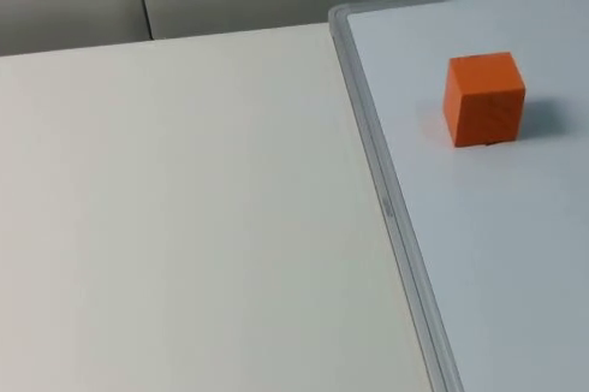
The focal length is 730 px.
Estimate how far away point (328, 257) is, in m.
0.539
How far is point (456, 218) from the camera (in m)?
0.548
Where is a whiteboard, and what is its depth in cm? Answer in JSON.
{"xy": [549, 233], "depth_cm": 53.3}
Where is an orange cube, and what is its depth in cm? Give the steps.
Pixel: (486, 87)
Opposite edges: (480, 56), (488, 143)
Size in pixels = sqrt((488 - 480)**2 + (143 - 56)**2) = 87 px
Actual size ~ 6.7 cm
Depth = focal length * actual size / size in pixels = 730 * 6.7 / 87 = 56.2 cm
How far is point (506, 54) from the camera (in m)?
0.581
